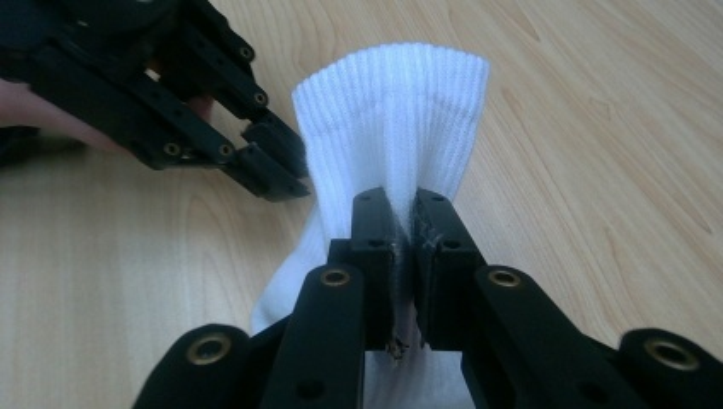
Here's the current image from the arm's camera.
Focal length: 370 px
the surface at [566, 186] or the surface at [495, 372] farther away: the surface at [566, 186]
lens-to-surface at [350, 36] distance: 28.4 centimetres
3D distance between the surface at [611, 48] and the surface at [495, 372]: 31.7 centimetres
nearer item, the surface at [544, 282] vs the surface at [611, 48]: the surface at [544, 282]
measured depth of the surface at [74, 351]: 18.5 centimetres
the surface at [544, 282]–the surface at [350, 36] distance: 21.9 centimetres
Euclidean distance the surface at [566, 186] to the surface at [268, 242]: 18.6 centimetres
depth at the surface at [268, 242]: 21.1 centimetres
